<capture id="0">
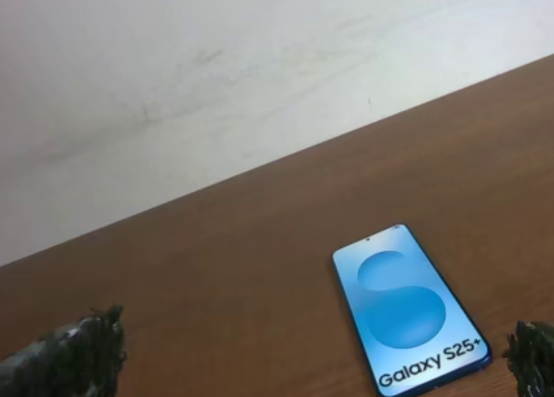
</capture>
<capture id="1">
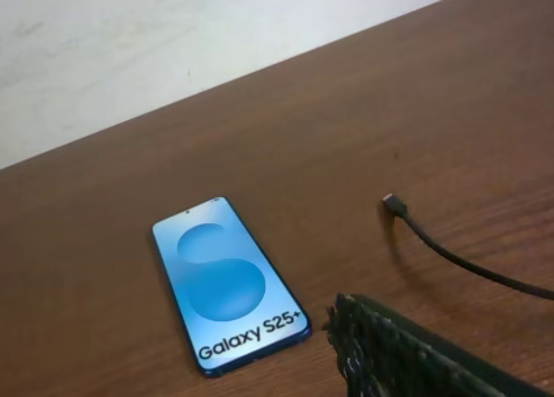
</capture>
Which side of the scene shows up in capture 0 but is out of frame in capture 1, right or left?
left
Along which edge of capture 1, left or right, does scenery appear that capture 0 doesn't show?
right
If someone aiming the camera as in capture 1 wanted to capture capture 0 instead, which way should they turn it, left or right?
left
